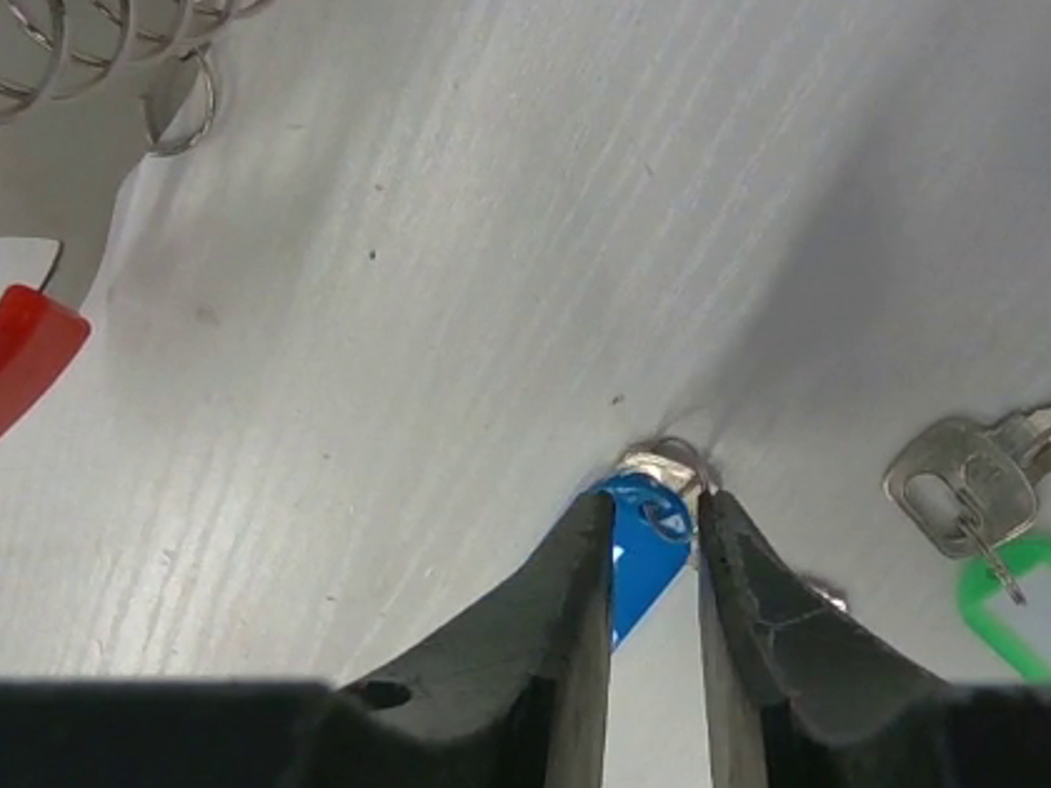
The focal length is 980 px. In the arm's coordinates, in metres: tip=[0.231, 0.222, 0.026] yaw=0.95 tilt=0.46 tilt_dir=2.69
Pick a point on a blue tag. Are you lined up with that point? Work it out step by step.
Blue tag: at (654, 526)
Spot straight below the gripper: (664, 455)
Error right in the picture ~ -0.002 m
Error up in the picture ~ -0.013 m
Picture right, in the arm's axes = (cos(yaw), sin(yaw)) = (cos(0.95), sin(0.95)) = (0.582, 0.813)
Picture up, in the arm's axes = (-sin(yaw), cos(yaw)) = (-0.813, 0.582)
Move = error right * picture right + error up * picture up = -0.002 * (0.582, 0.813) + (-0.013) * (-0.813, 0.582) = (0.009, -0.009) m
Goal = tip + move = (0.231, 0.222) + (0.009, -0.009) = (0.240, 0.213) m
Distance to move = sqrt(0.009**2 + (-0.009)**2) = 0.013 m
Lined up (within 0.02 m)? 0.013 < 0.02, so yes
